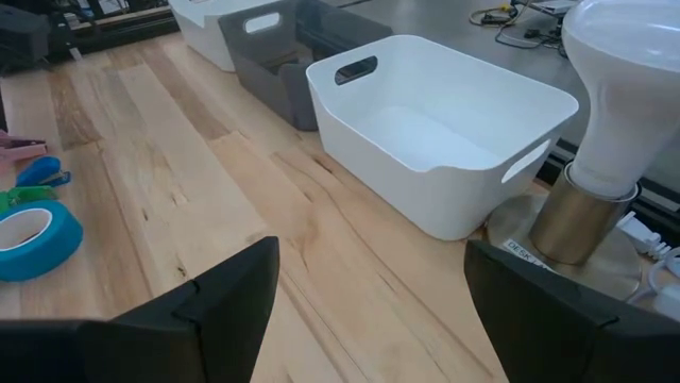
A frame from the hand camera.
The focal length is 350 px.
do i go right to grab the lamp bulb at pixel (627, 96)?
Yes.

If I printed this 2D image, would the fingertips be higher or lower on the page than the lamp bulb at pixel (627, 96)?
Lower.

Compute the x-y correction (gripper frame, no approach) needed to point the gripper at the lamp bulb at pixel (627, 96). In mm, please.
Right 109 mm; up 43 mm.

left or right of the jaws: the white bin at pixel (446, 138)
Right.

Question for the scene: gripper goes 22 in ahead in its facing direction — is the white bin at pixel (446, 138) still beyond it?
No.

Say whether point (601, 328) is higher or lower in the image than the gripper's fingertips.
Lower.

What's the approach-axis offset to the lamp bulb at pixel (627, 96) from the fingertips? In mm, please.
53 mm.

